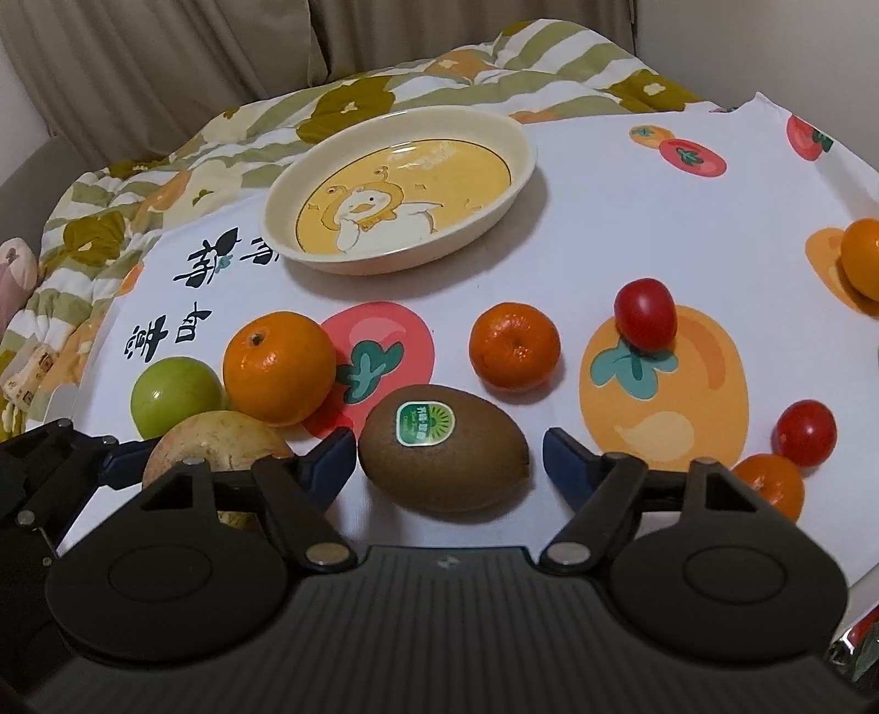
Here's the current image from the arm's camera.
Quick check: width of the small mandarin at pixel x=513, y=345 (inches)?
1.5
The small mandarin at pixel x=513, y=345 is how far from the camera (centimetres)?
16.5
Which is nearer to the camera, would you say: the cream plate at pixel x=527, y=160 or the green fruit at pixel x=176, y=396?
green fruit
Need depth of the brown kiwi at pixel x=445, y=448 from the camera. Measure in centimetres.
12.2
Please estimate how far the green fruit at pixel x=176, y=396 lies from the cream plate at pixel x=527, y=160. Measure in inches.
9.6
